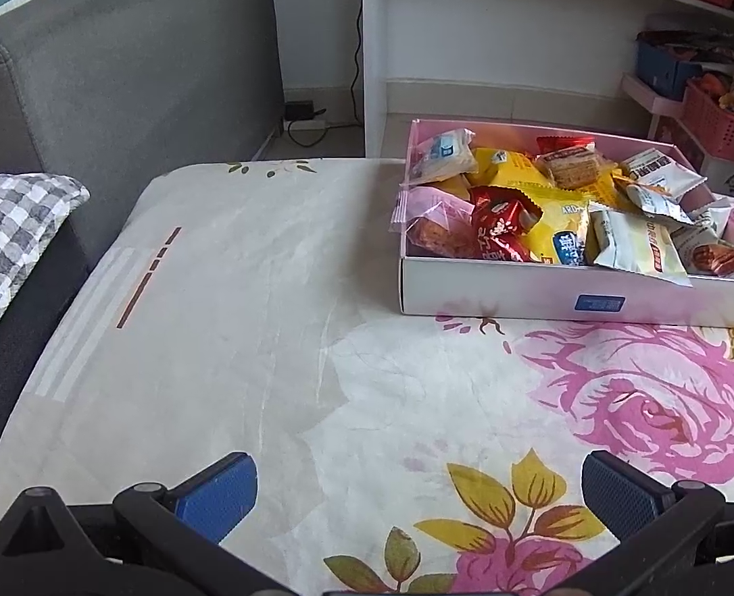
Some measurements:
[INFO] distance from camera to point (458, 444) (mm): 249
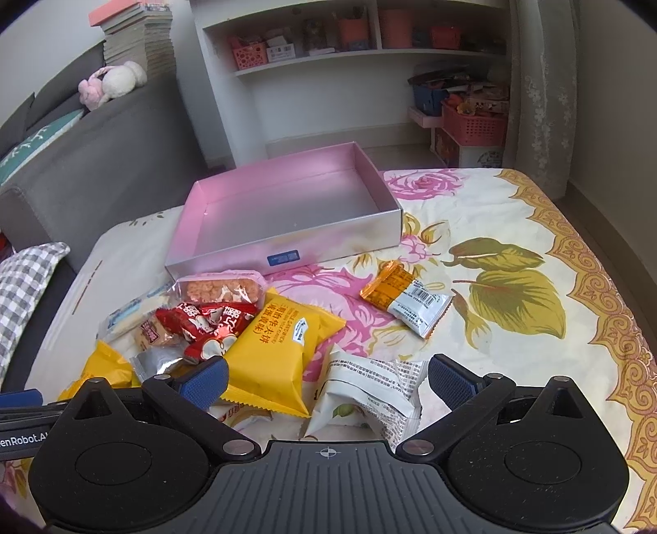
[INFO] distance from camera to point (405, 109) (mm): 1088
